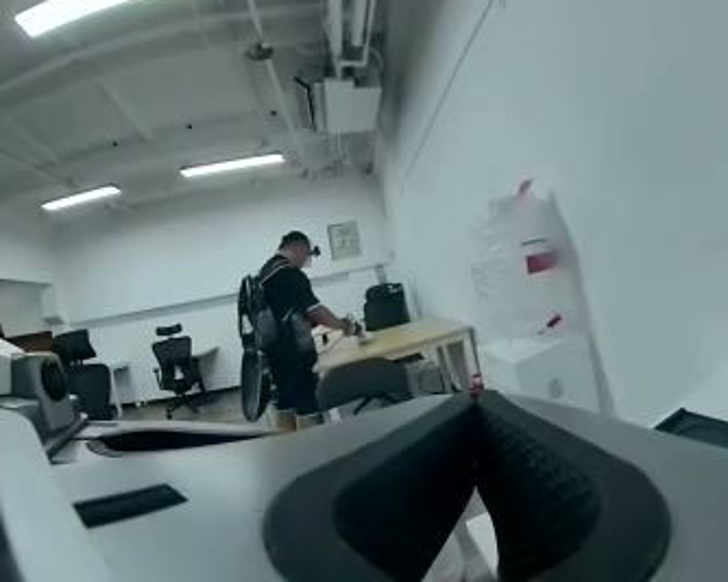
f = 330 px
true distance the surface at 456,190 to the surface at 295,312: 4.1 ft
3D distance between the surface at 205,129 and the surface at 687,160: 14.8 ft
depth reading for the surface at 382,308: 11.5 ft
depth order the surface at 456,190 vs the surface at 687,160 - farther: the surface at 456,190
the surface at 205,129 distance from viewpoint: 12.2 ft
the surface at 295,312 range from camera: 7.1 ft
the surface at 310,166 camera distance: 15.4 ft
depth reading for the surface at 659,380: 2.0 ft
